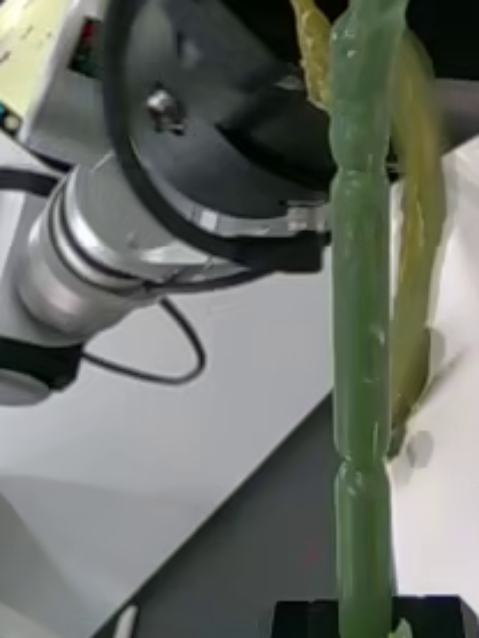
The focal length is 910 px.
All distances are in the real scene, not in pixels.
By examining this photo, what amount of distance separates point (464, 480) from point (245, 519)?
2442 millimetres

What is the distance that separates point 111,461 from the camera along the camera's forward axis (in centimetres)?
313.8

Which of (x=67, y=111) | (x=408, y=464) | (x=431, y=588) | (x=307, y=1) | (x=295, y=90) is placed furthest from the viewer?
(x=408, y=464)

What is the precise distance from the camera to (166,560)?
10.980 ft

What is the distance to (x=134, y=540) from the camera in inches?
129.62

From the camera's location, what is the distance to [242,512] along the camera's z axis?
3055 mm

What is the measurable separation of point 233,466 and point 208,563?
12.07 inches

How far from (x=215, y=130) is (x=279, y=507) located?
2687 millimetres

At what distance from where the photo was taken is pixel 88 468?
3.149 meters

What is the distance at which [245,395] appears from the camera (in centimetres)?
300.7

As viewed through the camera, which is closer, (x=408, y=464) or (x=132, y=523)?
(x=408, y=464)

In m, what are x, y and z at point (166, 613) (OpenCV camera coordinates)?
(-0.219, 0.921, 3.090)

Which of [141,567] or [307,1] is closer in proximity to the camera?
[307,1]

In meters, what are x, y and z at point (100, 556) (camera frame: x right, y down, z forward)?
(-0.464, 0.795, 3.331)

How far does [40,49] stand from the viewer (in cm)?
198.7

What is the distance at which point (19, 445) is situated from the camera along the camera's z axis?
10.207 feet

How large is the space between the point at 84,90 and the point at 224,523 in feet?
9.606

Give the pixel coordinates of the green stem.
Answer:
(365,360)
